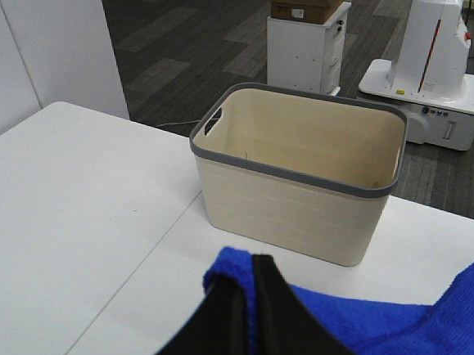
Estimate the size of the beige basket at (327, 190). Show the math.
Actual span ≈ 34.6 cm
Edge pixels: (191, 133), (389, 193)
Span in the image = √((389 - 191)² + (193 - 133)²) = 207 px
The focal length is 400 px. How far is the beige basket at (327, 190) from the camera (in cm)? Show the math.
Depth = focal length · actual span / span in the image = 400 · 34.6 / 207 = 66.9 cm
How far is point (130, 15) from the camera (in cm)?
373.3
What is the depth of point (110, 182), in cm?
92.6
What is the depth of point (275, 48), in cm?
225.5
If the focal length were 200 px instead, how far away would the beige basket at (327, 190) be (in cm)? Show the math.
Depth = focal length · actual span / span in the image = 200 · 34.6 / 207 = 33.4 cm
